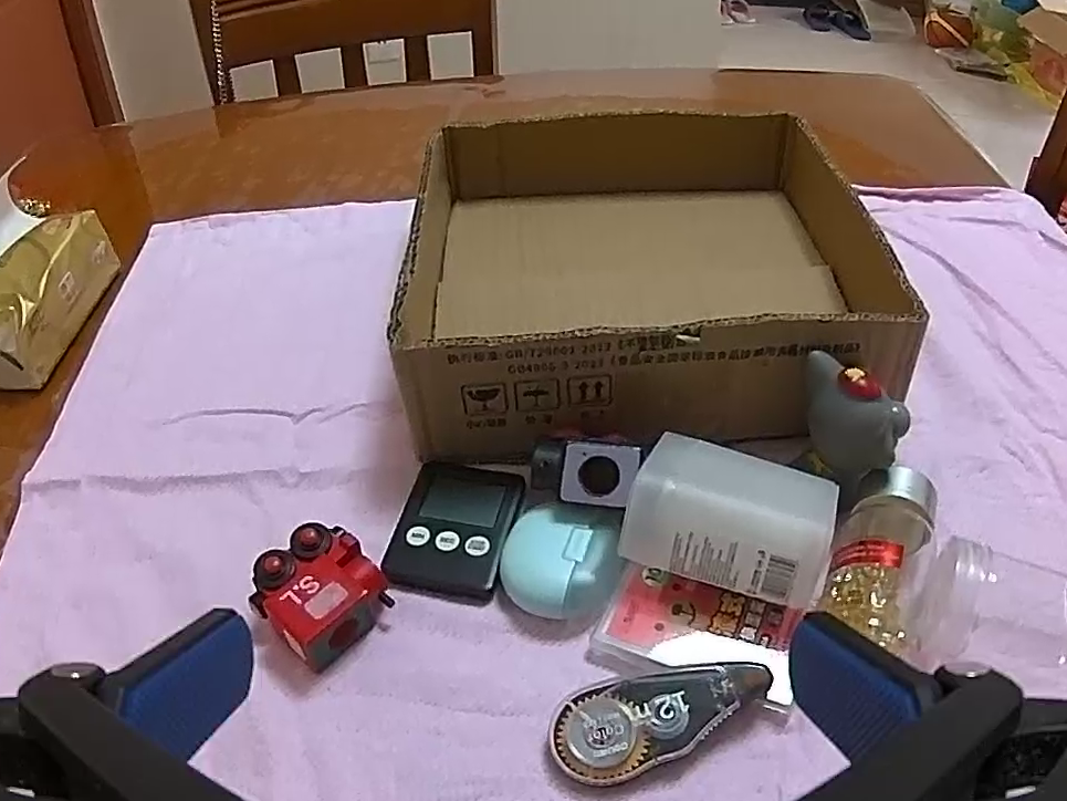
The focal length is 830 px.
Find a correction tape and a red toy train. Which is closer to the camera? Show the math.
Correction tape: at (660, 720), depth ≈ 29.2 cm
Red toy train: at (316, 594), depth ≈ 32.6 cm
Comparison: 29.2 < 32.6
Closer to the camera: correction tape
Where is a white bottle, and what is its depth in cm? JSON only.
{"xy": [725, 519], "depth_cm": 31.6}
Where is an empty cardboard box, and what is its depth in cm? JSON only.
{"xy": [660, 366], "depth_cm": 36.7}
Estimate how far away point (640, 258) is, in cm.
50.8
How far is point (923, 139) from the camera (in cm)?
66.4
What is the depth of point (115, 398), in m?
0.458
